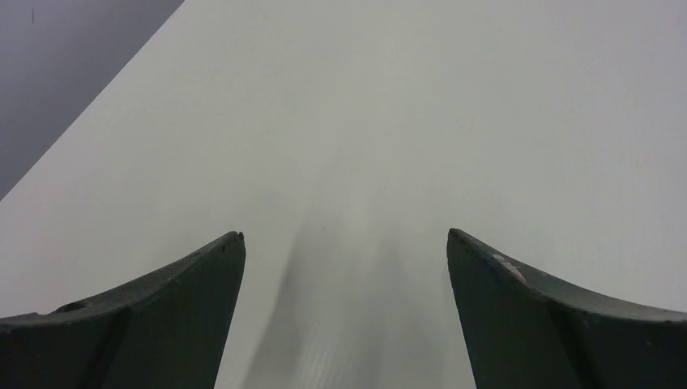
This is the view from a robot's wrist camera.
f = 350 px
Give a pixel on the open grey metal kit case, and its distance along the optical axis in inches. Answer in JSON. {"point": null, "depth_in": null}
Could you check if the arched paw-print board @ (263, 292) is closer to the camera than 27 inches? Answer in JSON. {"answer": null}
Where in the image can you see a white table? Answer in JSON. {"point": [405, 97]}
